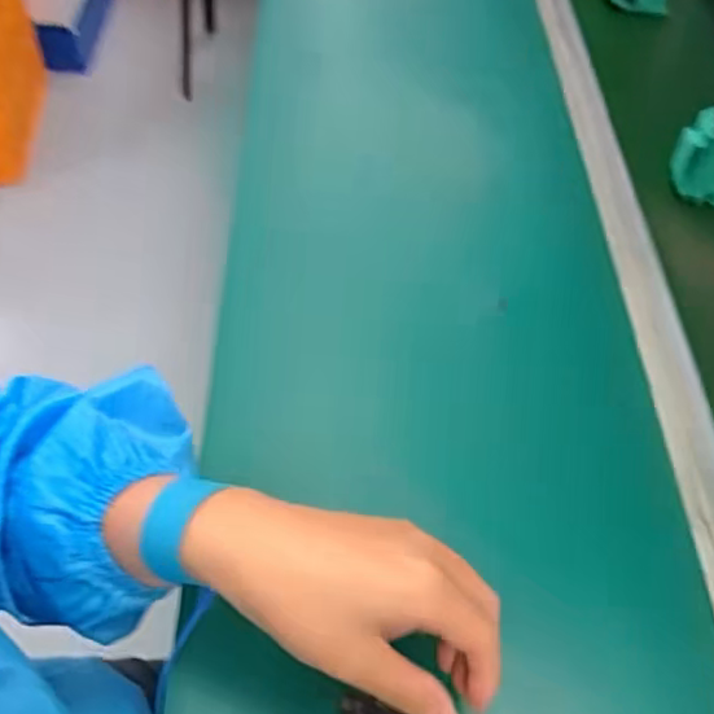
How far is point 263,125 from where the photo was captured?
2.037 metres

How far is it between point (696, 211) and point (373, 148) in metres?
1.321

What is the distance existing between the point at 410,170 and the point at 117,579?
1626 millimetres

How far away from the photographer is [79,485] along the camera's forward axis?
338 mm

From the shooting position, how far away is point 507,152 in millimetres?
1683

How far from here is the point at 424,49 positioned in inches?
64.22

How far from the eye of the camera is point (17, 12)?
5.995 ft

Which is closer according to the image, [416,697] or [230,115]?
[416,697]

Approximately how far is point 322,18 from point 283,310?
2.430ft

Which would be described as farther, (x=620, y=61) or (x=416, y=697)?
(x=620, y=61)

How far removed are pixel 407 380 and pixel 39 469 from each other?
5.594ft

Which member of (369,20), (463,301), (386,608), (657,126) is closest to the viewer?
(386,608)

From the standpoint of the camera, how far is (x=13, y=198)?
222.0 cm

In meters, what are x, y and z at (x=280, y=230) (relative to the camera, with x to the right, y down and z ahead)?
(-0.207, -0.345, 2.108)

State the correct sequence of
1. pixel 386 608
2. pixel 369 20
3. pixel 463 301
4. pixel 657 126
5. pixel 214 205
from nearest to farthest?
pixel 386 608 < pixel 657 126 < pixel 369 20 < pixel 463 301 < pixel 214 205

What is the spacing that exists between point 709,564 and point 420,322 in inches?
62.38

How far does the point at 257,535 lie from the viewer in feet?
1.044

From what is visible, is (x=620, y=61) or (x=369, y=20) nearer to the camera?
(x=620, y=61)

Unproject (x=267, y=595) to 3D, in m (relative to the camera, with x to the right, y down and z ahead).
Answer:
(-0.038, 0.101, 0.310)

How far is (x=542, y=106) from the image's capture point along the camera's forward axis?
60.75 inches

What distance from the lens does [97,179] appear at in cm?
219.2

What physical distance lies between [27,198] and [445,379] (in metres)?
1.295

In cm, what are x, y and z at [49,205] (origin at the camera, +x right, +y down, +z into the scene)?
(-86.9, -42.4, 222.4)
